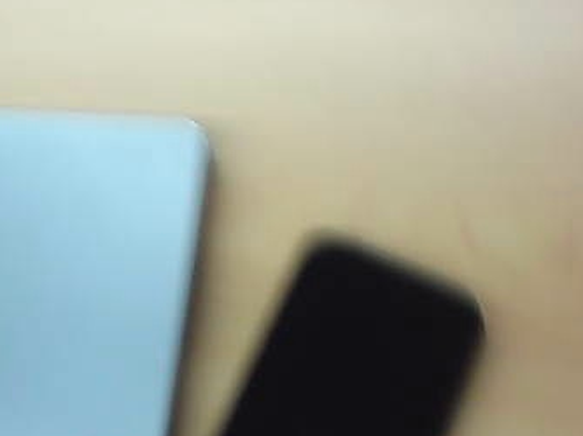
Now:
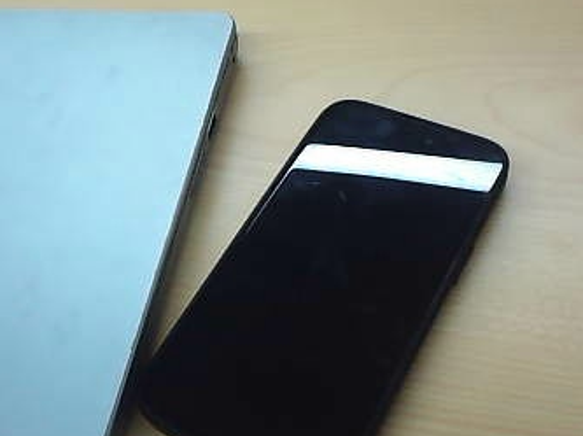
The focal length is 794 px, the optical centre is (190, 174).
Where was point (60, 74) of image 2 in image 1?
[35, 203]
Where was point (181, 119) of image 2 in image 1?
[163, 266]
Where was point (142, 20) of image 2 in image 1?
[112, 130]
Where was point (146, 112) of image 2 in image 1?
[127, 256]
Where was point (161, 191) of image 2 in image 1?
[152, 357]
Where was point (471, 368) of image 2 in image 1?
out of view
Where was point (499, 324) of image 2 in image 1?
out of view
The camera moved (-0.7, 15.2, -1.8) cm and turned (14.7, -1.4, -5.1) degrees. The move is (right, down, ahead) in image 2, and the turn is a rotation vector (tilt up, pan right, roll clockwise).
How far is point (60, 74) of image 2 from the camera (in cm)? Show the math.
In image 1: (35, 203)
Lens distortion: small
With the camera's turn undone = (35, 203) rotated by (-14.7, 1.4, 5.1) degrees = (38, 399)
Shift in y = 399 - 74 = 325 px
Pixels from centre = 399 - 174 = 225 px
Depth = (focal length * move down - pixels from centre * move ahead) / shift = (794 * 15.2 - 225 * (-1.8)) / 325 = (12068.8 - (-405)) / 325 = 12473.8 / 325 = 38.4 cm
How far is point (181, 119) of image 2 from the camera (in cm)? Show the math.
In image 1: (163, 266)
Lens distortion: small
With the camera's turn undone = (163, 266) rotated by (-14.7, 1.4, 5.1) degrees = (163, 481)
Shift in y = 481 - 119 = 362 px
Pixels from centre = 481 - 174 = 307 px
Depth = (focal length * move down - pixels from centre * move ahead) / shift = (794 * 15.2 - 307 * (-1.8)) / 362 = (12068.8 - (-552.6)) / 362 = 12621.4 / 362 = 34.9 cm
